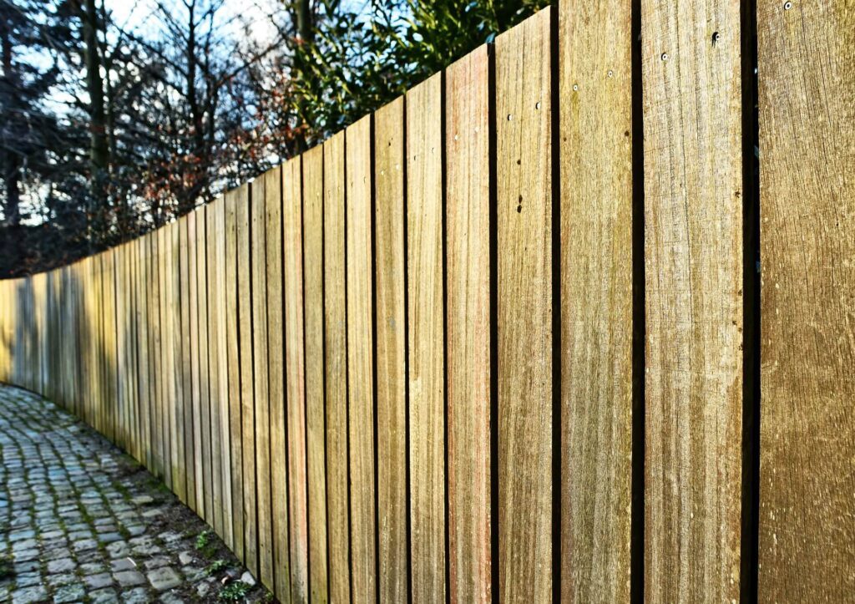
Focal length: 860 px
width of the vertical wood plank near [526, 314] in scene (meters): 0.12
camera range to the vertical wood plank near [526, 314] (meters): 1.81
